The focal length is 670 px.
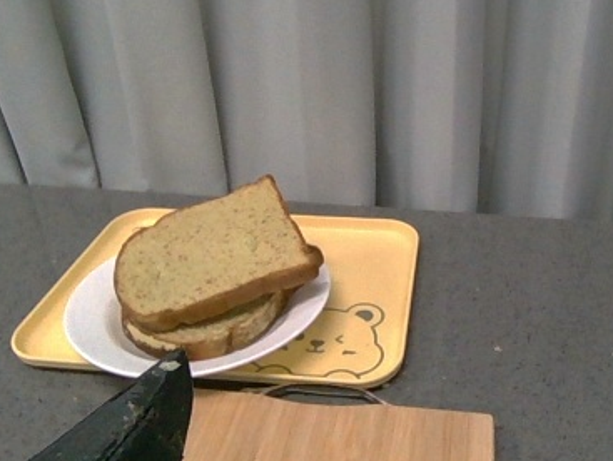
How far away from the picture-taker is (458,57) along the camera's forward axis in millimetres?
621

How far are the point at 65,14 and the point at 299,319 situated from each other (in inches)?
16.56

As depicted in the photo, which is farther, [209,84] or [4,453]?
[209,84]

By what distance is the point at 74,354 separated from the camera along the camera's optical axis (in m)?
0.55

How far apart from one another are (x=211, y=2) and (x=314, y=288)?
308mm

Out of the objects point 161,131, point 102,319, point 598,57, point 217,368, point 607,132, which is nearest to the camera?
point 217,368

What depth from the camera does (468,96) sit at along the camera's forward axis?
2.119 ft

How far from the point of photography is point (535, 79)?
63.8 centimetres

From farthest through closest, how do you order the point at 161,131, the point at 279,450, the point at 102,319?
the point at 161,131 → the point at 102,319 → the point at 279,450

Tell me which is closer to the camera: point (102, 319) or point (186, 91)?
point (102, 319)

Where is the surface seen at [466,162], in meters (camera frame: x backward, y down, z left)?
(-0.684, -0.071, -0.169)

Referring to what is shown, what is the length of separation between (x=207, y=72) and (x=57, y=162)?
0.22 m

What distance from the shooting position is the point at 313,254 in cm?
49.2

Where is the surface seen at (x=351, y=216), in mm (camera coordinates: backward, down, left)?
(-705, -15, -49)

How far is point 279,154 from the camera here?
2.342ft

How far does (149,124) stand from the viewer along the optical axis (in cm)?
71.4

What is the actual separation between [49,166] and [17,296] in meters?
0.20

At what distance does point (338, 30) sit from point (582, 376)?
1.229 feet

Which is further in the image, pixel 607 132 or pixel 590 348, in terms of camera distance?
pixel 607 132

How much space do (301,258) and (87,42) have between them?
0.38 meters

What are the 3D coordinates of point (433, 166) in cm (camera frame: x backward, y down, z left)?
(-69.1, -6.8, -13.4)

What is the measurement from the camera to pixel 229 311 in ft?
1.64

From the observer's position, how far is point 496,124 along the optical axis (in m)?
0.68
